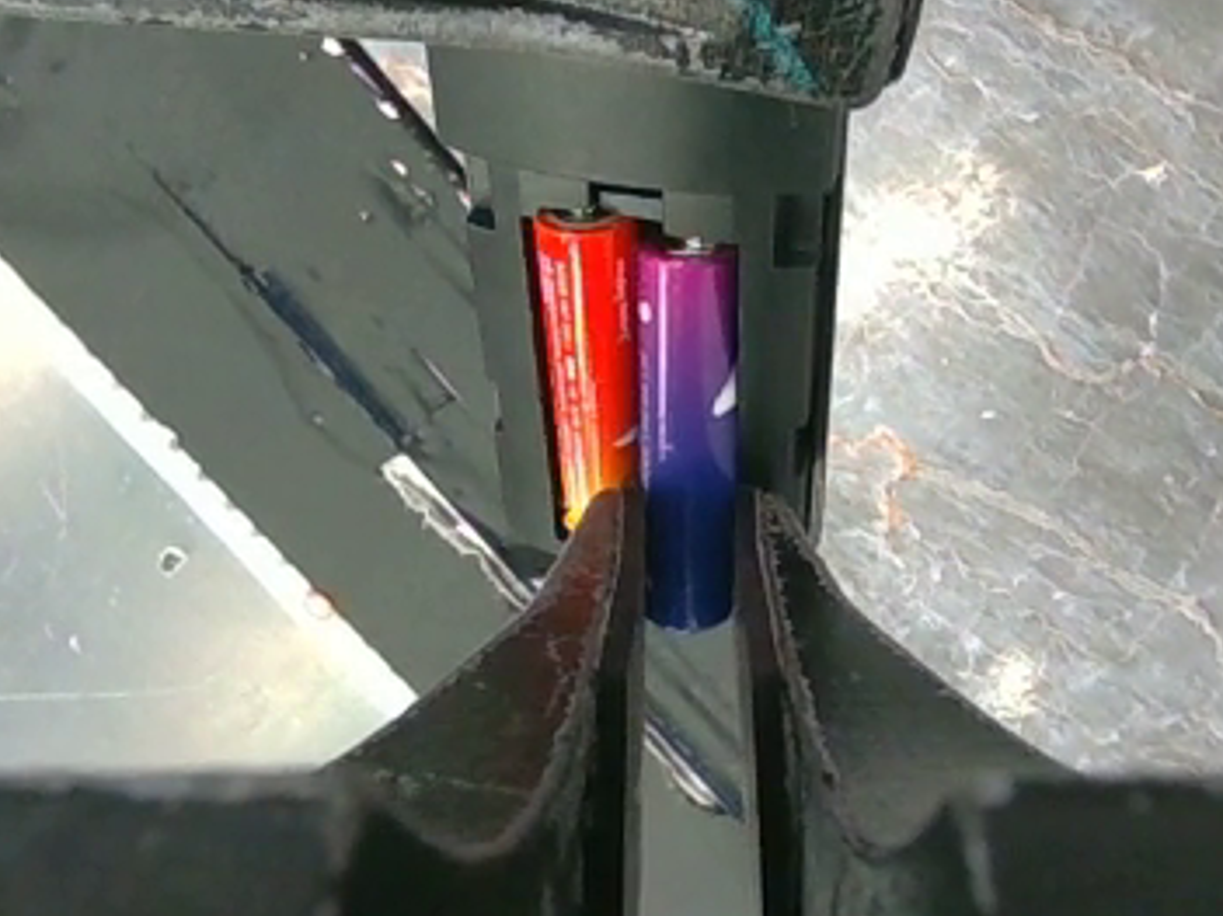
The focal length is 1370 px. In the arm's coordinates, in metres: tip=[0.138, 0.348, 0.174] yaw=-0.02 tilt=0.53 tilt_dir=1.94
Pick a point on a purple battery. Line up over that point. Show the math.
Purple battery: at (688, 287)
Spot straight below the gripper: (687, 510)
Error right in the picture ≈ 0.002 m
Error up in the picture ≈ 0.029 m
Picture right, in the arm's axes = (cos(yaw), sin(yaw)) = (cos(-0.02), sin(-0.02)) = (1.000, -0.020)
Picture up, in the arm's axes = (-sin(yaw), cos(yaw)) = (0.020, 1.000)
Move = error right × picture right + error up × picture up = 0.002 × (1.000, -0.020) + 0.029 × (0.020, 1.000) = (0.003, 0.029) m
New position = tip + move = (0.138, 0.348) + (0.003, 0.029) = (0.141, 0.377) m
Distance to move = √(0.003² + 0.029²) = 0.029 m
Lined up before moving (within 0.02 m)? 0.029 ≥ 0.02, so no
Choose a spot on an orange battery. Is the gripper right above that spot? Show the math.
Orange battery: at (587, 252)
Spot straight below the gripper: (687, 510)
Error right in the picture ≈ -0.008 m
Error up in the picture ≈ 0.033 m
Picture right, in the arm's axes = (cos(yaw), sin(yaw)) = (cos(-0.02), sin(-0.02)) = (1.000, -0.020)
Picture up, in the arm's axes = (-sin(yaw), cos(yaw)) = (0.020, 1.000)
Move = error right × picture right + error up × picture up = -0.008 × (1.000, -0.020) + 0.033 × (0.020, 1.000) = (-0.007, 0.033) m
New position = tip + move = (0.138, 0.348) + (-0.007, 0.033) = (0.131, 0.381) m
Distance to move = √((-0.007)² + 0.033²) = 0.034 m
Lined up (within 0.02 m)? 0.034 ≥ 0.02, so no
